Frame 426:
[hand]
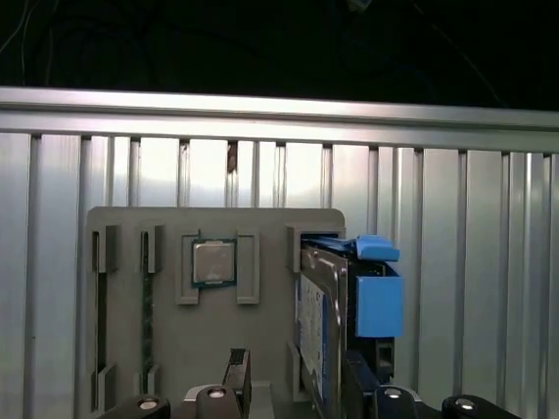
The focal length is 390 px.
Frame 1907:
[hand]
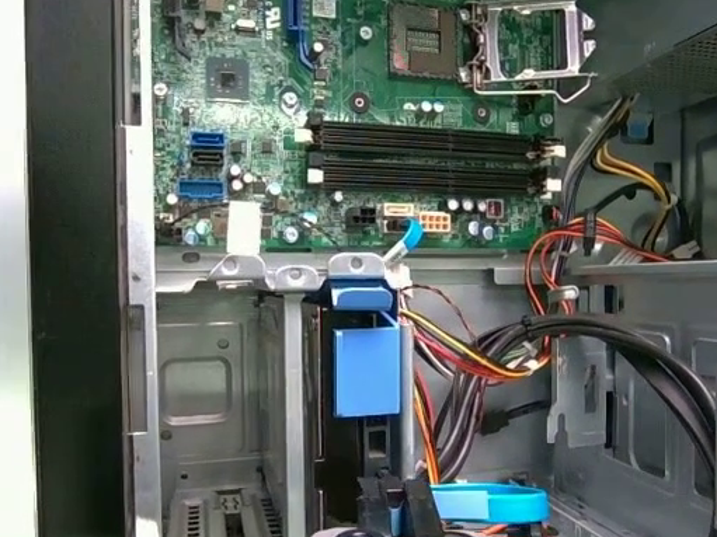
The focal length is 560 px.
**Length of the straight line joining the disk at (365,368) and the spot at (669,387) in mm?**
162

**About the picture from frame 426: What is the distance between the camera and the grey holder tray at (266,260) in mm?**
314

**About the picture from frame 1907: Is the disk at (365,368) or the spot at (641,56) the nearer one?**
disk at (365,368)

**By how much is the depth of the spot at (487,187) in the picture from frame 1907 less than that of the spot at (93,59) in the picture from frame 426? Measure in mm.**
751

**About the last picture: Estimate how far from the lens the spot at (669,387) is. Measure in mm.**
245

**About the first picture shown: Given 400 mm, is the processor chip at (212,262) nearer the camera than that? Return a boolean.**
True

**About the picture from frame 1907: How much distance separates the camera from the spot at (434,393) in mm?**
327

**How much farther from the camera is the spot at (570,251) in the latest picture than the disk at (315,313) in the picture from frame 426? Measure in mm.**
103

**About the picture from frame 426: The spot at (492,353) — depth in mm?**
336

